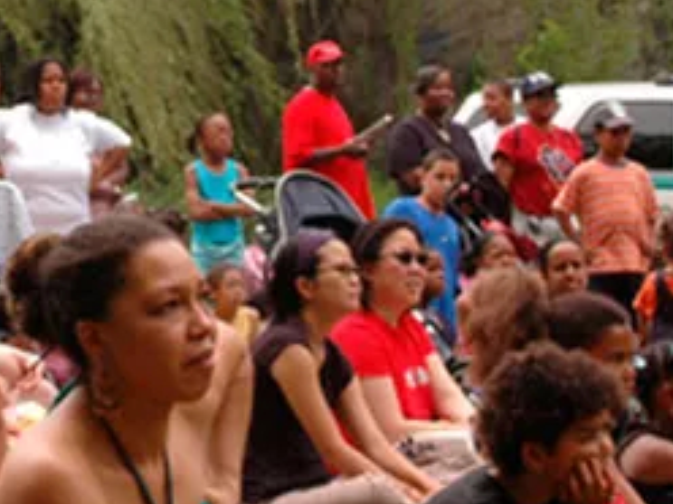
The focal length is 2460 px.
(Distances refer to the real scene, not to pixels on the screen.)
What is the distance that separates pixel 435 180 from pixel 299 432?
168 inches

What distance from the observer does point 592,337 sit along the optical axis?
23.1 ft

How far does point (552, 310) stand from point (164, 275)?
366cm

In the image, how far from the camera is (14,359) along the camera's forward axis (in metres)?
8.36

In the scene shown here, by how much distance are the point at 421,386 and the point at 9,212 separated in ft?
8.43

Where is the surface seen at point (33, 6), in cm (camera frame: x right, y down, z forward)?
(-260, -211, 2107)

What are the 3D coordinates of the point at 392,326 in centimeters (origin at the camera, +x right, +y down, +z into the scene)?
(20, 27, 888)

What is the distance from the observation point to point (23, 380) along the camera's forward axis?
8223 millimetres

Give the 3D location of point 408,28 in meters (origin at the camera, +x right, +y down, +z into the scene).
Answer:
(0.65, -2.03, 22.35)

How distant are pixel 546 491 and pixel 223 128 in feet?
32.8

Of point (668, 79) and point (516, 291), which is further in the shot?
point (668, 79)

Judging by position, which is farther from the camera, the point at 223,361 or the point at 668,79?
the point at 668,79

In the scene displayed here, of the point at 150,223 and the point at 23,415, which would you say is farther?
the point at 23,415

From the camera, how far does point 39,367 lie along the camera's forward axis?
8.30 m

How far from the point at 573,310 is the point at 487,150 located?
29.0 feet

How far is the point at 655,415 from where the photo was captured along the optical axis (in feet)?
22.8

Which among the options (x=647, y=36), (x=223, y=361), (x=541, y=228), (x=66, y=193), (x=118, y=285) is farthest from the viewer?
(x=647, y=36)

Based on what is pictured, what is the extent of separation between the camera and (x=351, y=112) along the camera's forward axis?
77.1 ft

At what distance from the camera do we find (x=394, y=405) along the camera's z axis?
28.2ft

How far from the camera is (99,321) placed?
381 cm

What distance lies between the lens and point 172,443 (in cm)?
403

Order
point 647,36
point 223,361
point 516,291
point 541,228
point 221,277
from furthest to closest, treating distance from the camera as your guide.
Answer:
1. point 647,36
2. point 541,228
3. point 221,277
4. point 516,291
5. point 223,361

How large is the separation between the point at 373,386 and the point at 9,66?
1447cm
